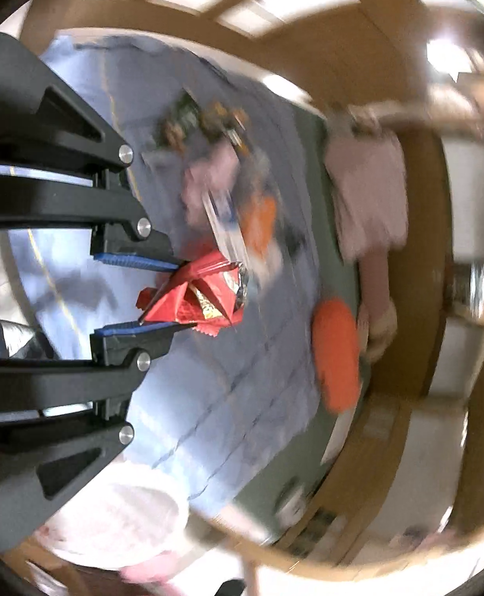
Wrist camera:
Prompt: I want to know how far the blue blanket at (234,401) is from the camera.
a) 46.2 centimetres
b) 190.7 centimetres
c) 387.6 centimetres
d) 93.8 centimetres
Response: a)

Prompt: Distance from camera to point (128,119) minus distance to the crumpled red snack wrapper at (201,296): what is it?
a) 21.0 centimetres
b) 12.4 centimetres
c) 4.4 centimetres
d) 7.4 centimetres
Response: b)

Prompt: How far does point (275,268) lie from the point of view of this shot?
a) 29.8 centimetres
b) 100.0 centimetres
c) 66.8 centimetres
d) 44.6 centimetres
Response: d)

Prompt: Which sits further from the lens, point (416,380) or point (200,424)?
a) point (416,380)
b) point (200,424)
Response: a)

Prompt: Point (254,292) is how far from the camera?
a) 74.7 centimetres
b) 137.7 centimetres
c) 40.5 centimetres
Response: c)

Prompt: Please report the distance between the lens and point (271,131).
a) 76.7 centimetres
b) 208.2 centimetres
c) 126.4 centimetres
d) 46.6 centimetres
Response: d)

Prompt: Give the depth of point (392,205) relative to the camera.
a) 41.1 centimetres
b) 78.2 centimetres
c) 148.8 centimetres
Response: b)

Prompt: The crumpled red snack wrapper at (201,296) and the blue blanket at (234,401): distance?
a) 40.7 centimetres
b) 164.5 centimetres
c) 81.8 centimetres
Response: a)

